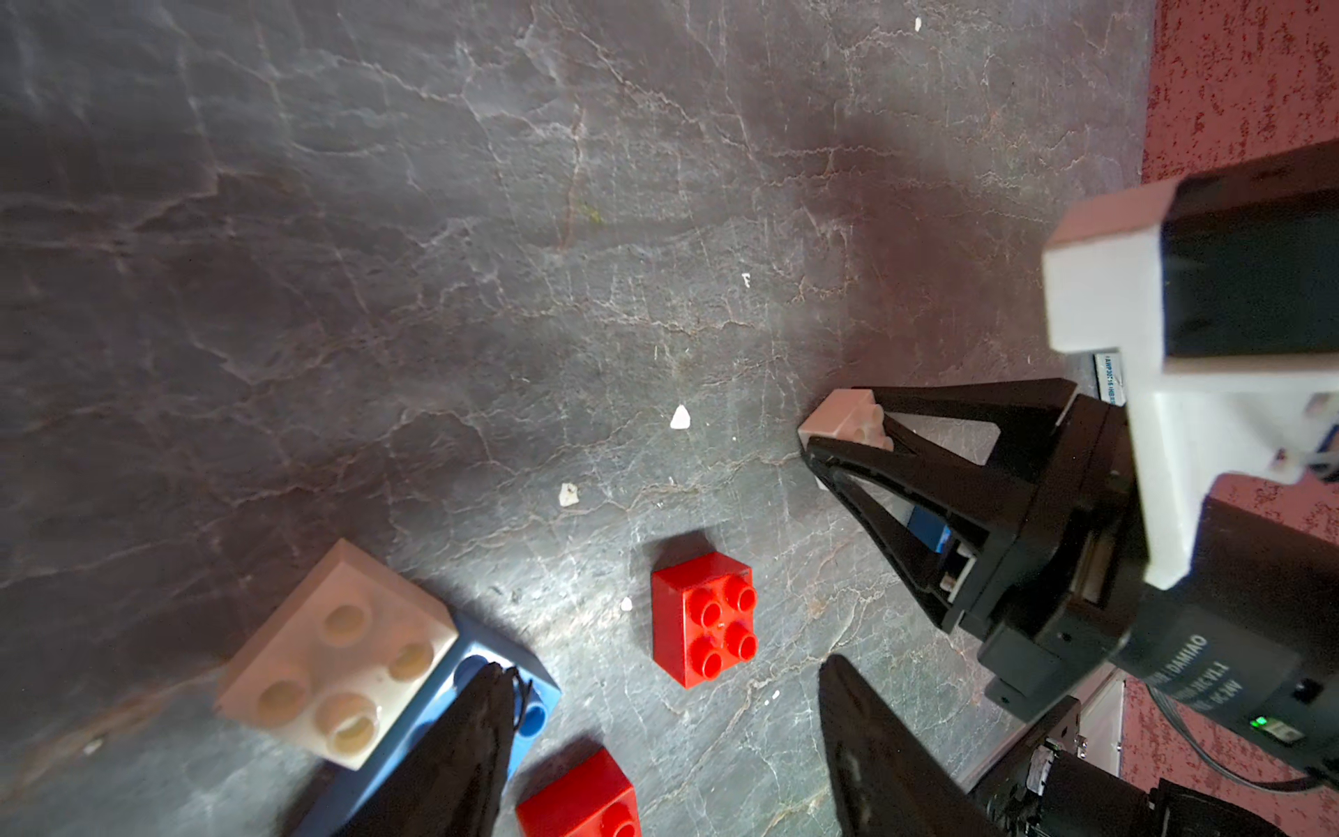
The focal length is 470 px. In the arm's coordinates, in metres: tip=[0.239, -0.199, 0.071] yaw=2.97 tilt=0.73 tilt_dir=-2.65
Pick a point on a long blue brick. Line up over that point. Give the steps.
Long blue brick: pixel (540, 700)
Spot straight below the gripper: (549, 582)
Gap right in the image ≈ -0.010 m
Gap up in the image ≈ -0.022 m
Image right, in the arm's axes = (cos(yaw), sin(yaw)) = (cos(2.97), sin(2.97)) = (-0.985, 0.171)
Image up, in the arm's axes = (-sin(yaw), cos(yaw)) = (-0.171, -0.985)
Move = gap right · image right + gap up · image up = -0.010 · (-0.985, 0.171) + (-0.022) · (-0.171, -0.985) = (0.014, 0.020) m
Goal = tip + move = (0.239, -0.199) + (0.014, 0.020) = (0.253, -0.179) m
Distance to move = √(0.014² + 0.020²) = 0.024 m
Lined up already (within 0.02 m)? 0.024 ≥ 0.02, so no
